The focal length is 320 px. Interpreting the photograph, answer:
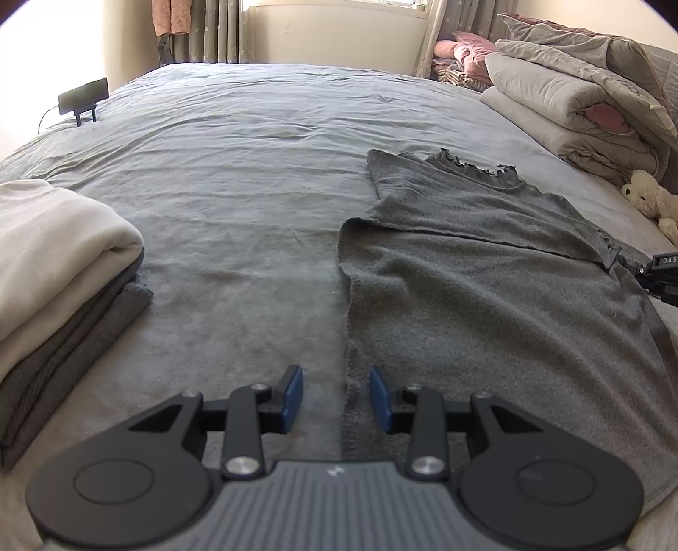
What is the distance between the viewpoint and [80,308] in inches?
5.89

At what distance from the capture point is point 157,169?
12.79 inches

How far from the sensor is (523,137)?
0.66 metres

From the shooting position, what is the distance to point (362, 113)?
0.54 metres

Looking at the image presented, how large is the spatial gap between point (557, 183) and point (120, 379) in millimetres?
662

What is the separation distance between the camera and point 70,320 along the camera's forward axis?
0.14m

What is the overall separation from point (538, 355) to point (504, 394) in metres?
0.05

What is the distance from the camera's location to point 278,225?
0.26 metres

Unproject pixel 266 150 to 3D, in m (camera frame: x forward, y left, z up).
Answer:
(0.370, 0.087, 0.190)

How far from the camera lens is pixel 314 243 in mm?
245

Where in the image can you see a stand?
(85, 108)

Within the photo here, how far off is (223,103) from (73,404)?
646 millimetres

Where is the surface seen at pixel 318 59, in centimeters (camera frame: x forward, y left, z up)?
(186.0, 11.9, 177.9)

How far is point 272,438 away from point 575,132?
0.91 meters

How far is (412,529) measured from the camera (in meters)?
0.04

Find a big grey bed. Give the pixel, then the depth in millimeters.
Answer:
[237,178], 314 millimeters

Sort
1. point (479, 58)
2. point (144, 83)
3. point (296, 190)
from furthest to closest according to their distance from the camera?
point (479, 58) → point (144, 83) → point (296, 190)

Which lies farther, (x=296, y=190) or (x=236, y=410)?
(x=296, y=190)

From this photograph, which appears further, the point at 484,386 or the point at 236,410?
the point at 484,386
